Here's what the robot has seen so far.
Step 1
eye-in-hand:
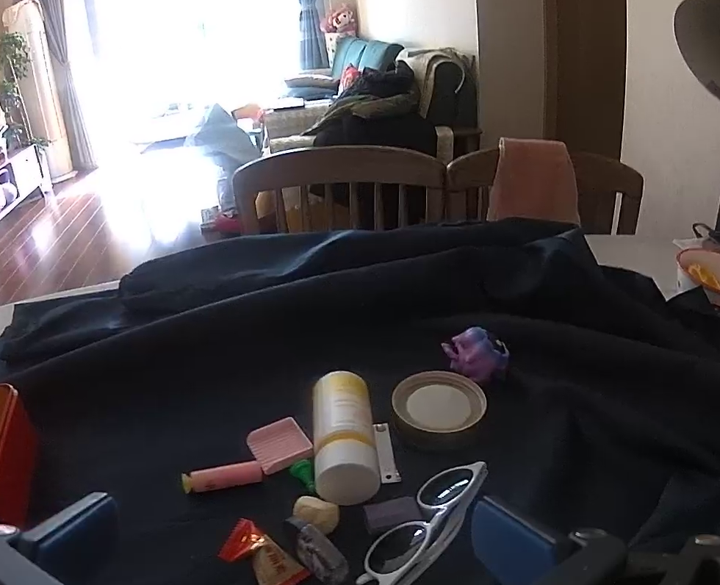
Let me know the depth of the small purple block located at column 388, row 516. About 33.5 centimeters from the camera.
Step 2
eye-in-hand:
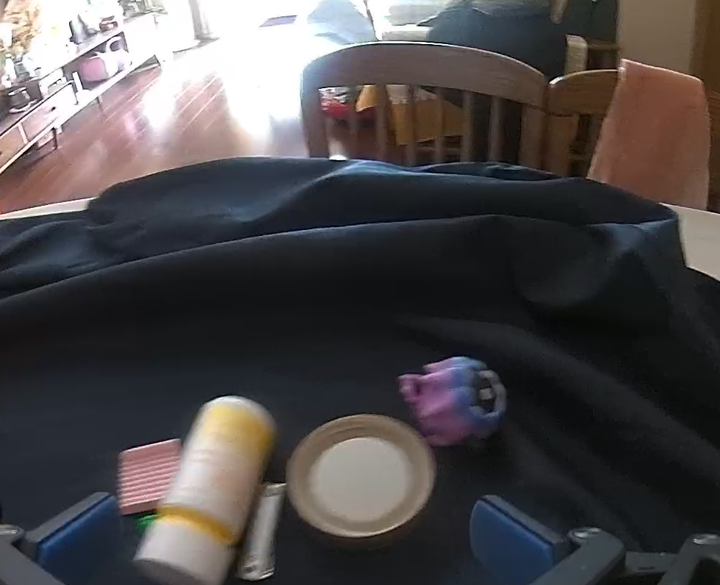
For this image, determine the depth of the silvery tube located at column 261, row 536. Roughly 26.5 centimeters from the viewpoint.
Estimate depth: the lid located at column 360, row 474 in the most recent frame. Looks like 27.9 centimeters.
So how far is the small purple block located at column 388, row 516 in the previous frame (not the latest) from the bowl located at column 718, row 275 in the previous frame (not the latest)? ~47.6 centimeters
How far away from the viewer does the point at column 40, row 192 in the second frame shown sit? It's about 247.7 centimeters away.
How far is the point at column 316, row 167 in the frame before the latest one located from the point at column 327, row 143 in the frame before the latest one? Estimated: 85.6 centimeters.
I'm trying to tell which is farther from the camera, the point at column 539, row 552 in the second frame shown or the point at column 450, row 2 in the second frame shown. I think the point at column 450, row 2 in the second frame shown.
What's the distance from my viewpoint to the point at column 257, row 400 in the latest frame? Its depth is about 34.4 centimeters.
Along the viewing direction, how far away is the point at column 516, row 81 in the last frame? Approximately 84.2 centimeters.
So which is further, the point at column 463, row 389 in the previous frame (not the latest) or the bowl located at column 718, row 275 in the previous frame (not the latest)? I think the bowl located at column 718, row 275 in the previous frame (not the latest).
